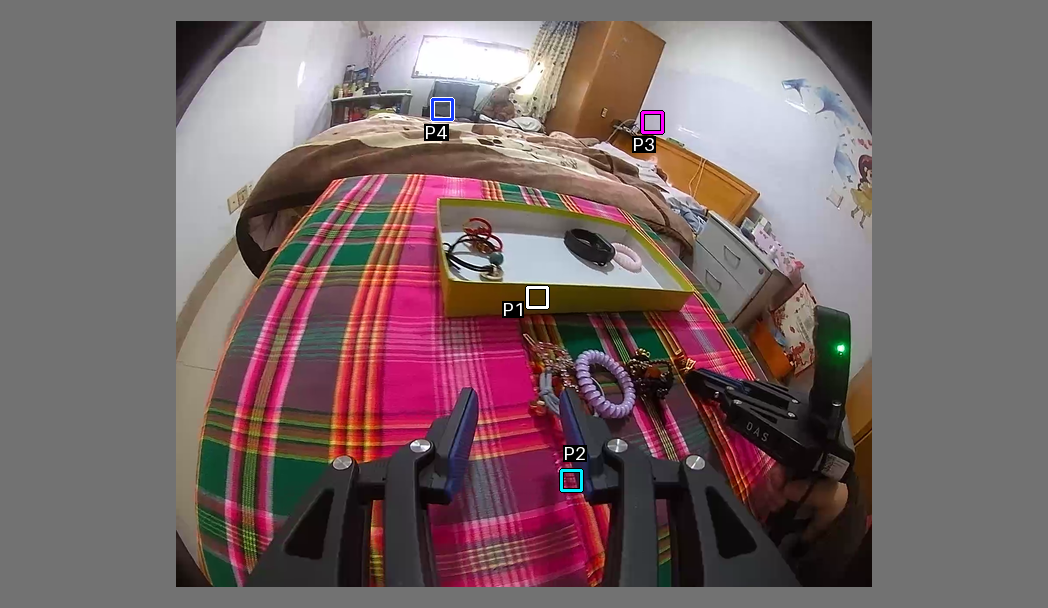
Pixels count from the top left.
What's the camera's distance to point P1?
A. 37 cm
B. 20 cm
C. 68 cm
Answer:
B.
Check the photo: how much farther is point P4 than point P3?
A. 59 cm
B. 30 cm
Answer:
B.
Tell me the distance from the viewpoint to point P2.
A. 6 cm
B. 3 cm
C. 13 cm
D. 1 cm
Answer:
C.
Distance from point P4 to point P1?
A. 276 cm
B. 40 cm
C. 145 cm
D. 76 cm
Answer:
A.
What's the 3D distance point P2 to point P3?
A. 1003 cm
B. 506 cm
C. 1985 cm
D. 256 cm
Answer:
D.
